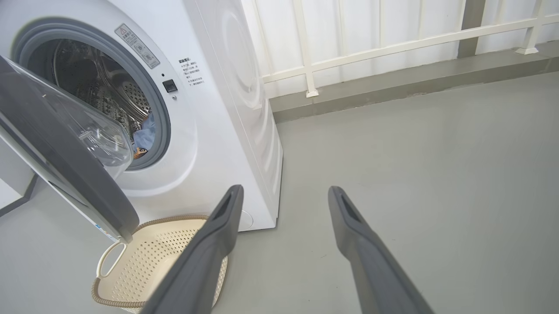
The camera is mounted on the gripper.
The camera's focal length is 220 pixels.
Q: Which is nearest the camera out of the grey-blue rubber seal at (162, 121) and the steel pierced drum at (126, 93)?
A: grey-blue rubber seal
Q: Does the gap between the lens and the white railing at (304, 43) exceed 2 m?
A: Nope
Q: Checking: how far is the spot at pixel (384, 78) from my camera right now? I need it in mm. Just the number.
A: 1132
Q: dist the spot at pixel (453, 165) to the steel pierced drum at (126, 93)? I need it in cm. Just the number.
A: 100
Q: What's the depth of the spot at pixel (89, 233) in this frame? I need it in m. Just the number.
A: 0.84
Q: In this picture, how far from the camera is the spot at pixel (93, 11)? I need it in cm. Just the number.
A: 33
